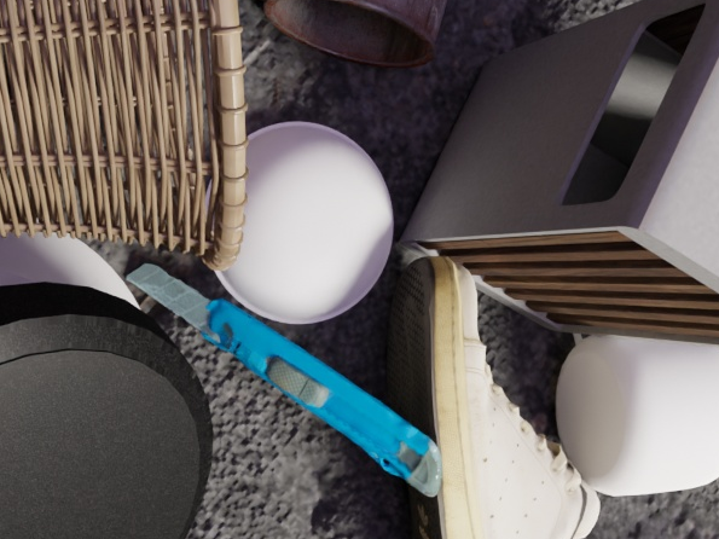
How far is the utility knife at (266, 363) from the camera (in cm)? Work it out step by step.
Edge pixels: (145, 263), (441, 480)
Real span across the view ≈ 18.7 cm
Span in the image = √((441 - 145)² + (480 - 263)²) = 367 px
Focal length ≈ 1110 px
Distance from the camera = focal length × real span / span in the image = 1110 × 18.7 / 367 = 56.6 cm
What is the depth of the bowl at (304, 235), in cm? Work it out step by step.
Edge pixels: (304, 121), (304, 324)
Real span across the view ≈ 10.8 cm
Span in the image = 324 - 121 = 203 px
Distance from the camera = focal length × real span / span in the image = 1110 × 10.8 / 203 = 59.1 cm
